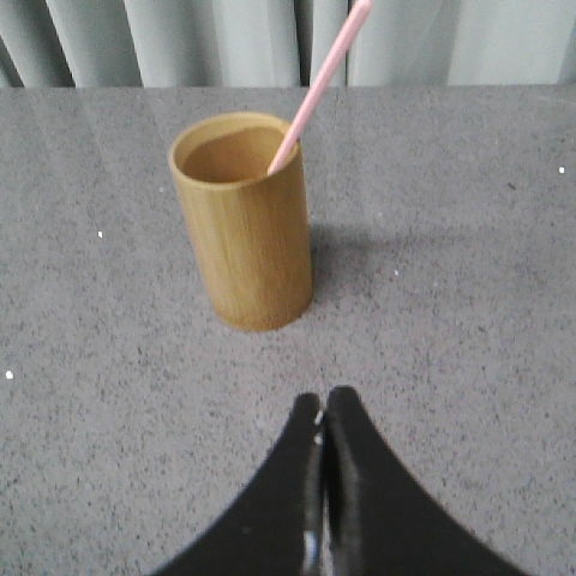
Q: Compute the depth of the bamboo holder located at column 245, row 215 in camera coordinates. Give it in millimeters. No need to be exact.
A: 346 mm.
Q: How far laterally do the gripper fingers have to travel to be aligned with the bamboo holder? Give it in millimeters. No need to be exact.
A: Left by 50 mm.
